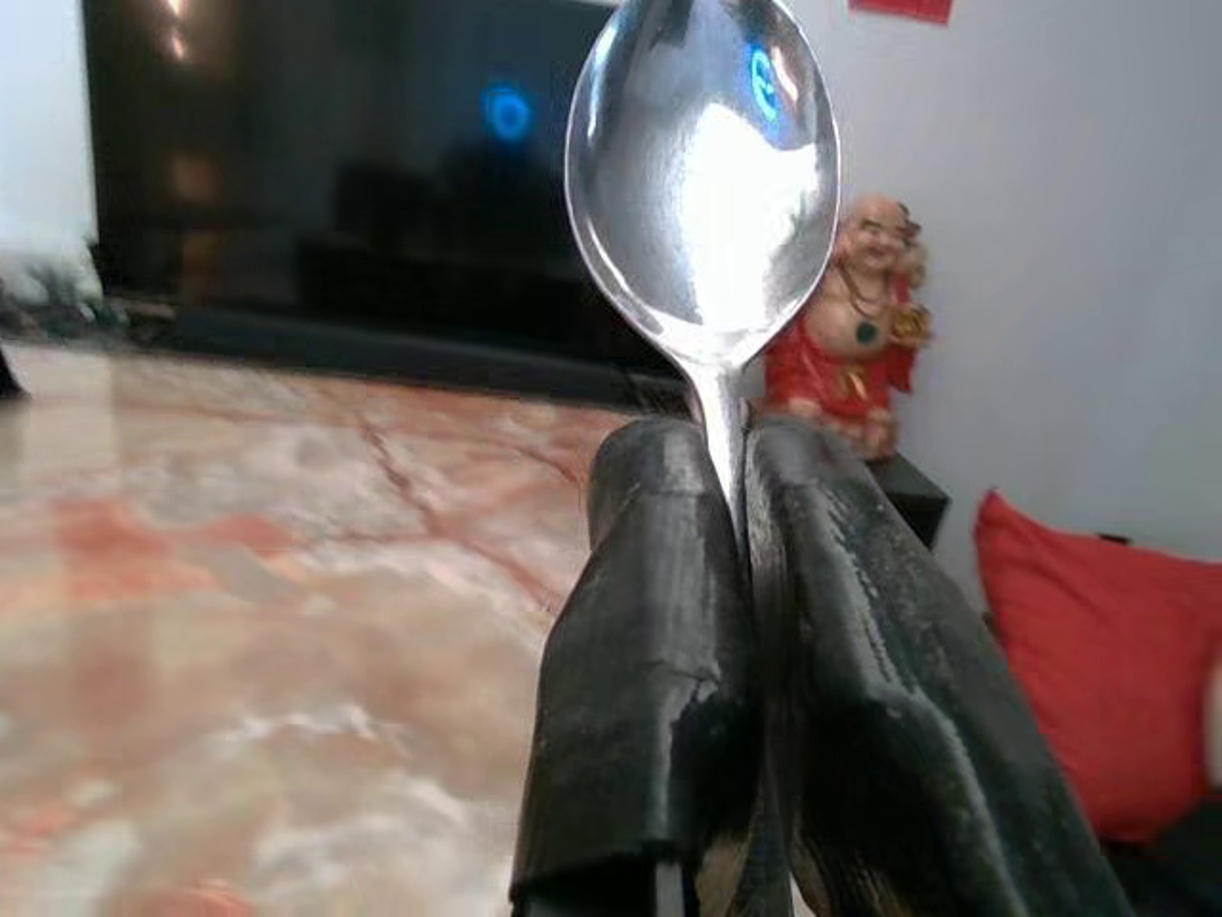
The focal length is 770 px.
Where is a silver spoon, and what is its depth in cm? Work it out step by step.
Location: (705, 172)
Endpoints: (587, 264), (823, 264)
Apparent size = 823 - 587 = 236 px
True size: about 3.6 cm
Distance from the camera = focal length * true size / apparent size = 770 * 3.6 / 236 = 11.7 cm
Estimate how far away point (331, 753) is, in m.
0.334
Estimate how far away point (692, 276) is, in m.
0.112
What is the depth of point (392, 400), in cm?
82.3
